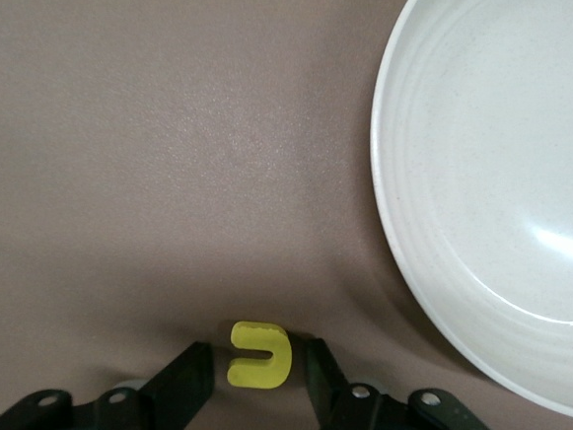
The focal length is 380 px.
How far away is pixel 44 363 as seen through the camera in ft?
0.48

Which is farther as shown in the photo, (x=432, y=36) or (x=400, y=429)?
(x=432, y=36)

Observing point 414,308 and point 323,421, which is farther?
point 414,308

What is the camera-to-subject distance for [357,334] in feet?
0.51

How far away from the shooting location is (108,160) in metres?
0.15

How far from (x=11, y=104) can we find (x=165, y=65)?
6.2cm

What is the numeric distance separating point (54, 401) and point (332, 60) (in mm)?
151

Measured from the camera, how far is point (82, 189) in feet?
0.49

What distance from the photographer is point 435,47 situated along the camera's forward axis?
0.479ft

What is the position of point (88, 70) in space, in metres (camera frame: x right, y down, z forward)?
(-0.079, -0.058, 0.149)

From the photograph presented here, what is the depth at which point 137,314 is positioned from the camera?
0.490ft

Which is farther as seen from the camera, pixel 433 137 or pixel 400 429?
pixel 433 137

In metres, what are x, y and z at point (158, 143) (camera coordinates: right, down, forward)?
(-0.051, -0.029, 0.151)

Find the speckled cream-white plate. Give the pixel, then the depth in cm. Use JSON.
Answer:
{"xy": [475, 170], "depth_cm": 15.4}

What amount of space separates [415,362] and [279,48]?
140 mm

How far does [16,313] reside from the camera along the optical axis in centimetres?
14.6

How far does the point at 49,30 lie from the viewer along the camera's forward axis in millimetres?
149

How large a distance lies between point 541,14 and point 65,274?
0.713 feet
